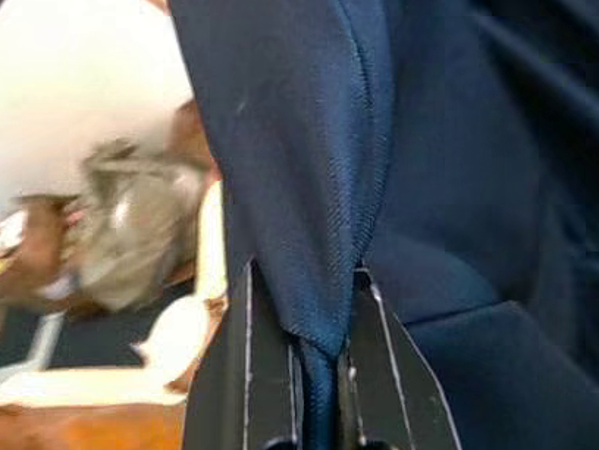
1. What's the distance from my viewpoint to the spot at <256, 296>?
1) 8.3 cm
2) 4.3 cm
1)
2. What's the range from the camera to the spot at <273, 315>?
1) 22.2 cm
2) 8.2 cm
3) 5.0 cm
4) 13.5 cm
2)
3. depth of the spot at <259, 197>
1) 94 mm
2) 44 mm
1)
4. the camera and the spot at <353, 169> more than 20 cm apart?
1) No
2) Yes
1)
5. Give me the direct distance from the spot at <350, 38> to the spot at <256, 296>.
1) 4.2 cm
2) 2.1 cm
1)
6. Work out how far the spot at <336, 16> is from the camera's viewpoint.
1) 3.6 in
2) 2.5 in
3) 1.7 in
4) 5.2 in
1)
